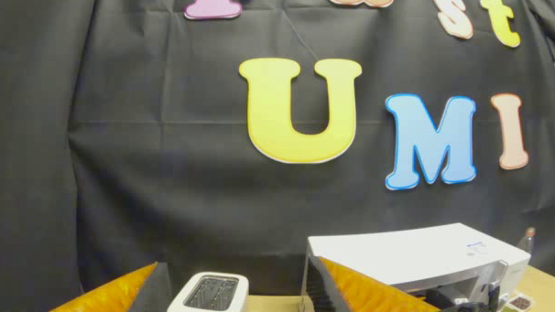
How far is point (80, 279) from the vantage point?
2.491 ft

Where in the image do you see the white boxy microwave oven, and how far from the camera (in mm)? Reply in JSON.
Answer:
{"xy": [415, 254], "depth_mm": 532}

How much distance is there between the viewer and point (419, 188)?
85.4 centimetres

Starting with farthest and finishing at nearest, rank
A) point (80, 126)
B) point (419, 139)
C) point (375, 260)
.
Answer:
point (419, 139) → point (80, 126) → point (375, 260)

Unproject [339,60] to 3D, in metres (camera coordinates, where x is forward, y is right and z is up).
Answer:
(0.847, 0.199, 0.327)

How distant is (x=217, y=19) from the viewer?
2.732ft

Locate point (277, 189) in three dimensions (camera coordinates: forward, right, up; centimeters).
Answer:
(80.4, 0.0, -10.6)

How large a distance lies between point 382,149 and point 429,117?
0.214 metres

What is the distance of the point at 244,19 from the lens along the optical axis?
2.774ft

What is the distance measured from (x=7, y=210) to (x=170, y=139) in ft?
1.642

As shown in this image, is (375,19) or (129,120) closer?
(129,120)

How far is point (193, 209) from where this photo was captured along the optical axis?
77.7cm

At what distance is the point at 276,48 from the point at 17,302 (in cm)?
111.2

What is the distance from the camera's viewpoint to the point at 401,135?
2.775ft

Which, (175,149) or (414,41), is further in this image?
(414,41)

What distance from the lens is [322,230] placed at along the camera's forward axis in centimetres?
81.9

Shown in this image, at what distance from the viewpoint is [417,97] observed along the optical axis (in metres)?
0.858

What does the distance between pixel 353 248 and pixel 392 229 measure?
0.315 m
